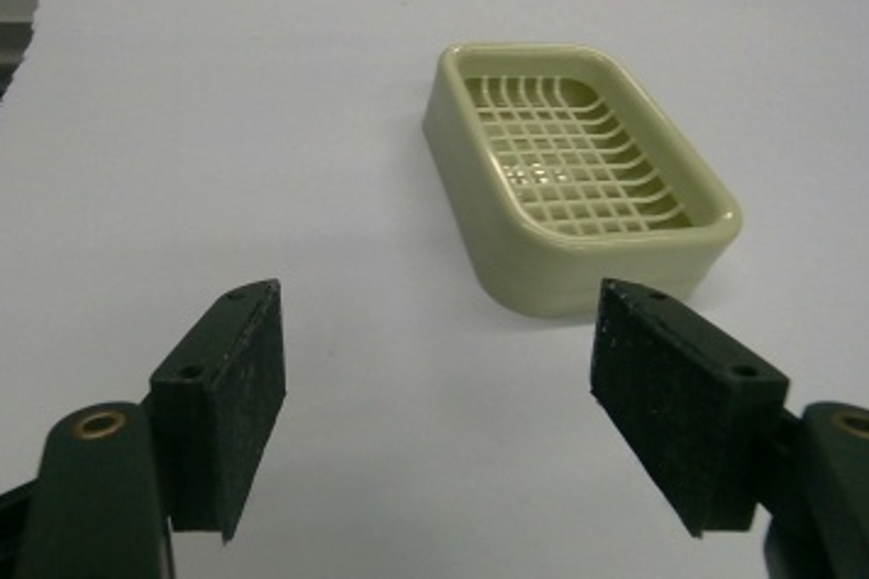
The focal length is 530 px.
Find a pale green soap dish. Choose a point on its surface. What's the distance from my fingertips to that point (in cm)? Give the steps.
Where the fingertips would meet: at (428, 321), depth ~ 11.4 cm
Pale green soap dish: at (589, 199), depth ~ 20.0 cm
Forward = object depth - fingertip depth = 20.0 - 11.4 = 8.6 cm
Right of the fingertips ~ 6.8 cm
Down from the fingertips ~ -4.0 cm
Distance = sqrt(forward**2 + right**2 + down**2) = sqrt(8.6**2 + 6.8**2 + (-4.0)**2) = 11.7 cm
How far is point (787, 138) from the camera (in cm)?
26.7
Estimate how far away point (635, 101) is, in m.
0.217
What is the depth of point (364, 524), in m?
0.136
